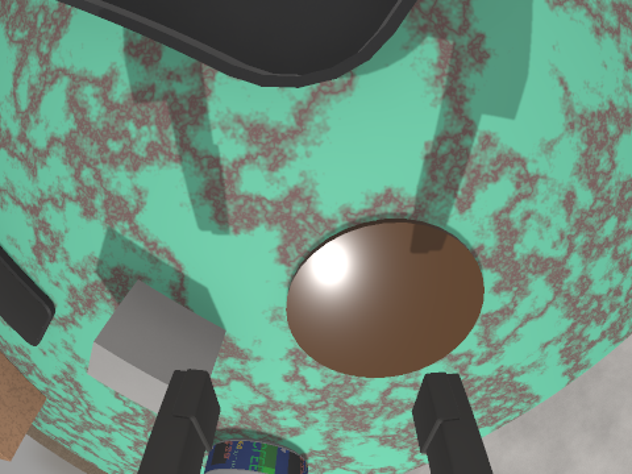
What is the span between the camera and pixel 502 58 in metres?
0.106

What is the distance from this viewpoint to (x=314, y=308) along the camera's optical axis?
0.159m

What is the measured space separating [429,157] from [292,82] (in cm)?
6.2

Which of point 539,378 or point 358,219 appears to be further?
point 539,378

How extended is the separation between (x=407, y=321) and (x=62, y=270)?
196 mm

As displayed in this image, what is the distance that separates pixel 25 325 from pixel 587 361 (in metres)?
0.413

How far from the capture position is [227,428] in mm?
226

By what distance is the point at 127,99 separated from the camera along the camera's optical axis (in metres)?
0.119

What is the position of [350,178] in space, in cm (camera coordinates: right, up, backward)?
(1.4, 2.3, -13.3)

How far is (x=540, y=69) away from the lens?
0.105 metres

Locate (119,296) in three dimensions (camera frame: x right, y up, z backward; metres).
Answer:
(-0.110, -0.033, -0.169)

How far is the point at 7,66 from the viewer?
0.352 feet

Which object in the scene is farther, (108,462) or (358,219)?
(108,462)

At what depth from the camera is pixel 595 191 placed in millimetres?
127

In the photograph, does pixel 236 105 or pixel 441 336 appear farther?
pixel 441 336

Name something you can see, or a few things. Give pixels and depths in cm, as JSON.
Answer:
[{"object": "block", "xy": [152, 345], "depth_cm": 13.9}, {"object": "coaster", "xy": [385, 298], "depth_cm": 15.5}]

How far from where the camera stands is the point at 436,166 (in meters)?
0.128

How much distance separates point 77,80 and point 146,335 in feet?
0.392
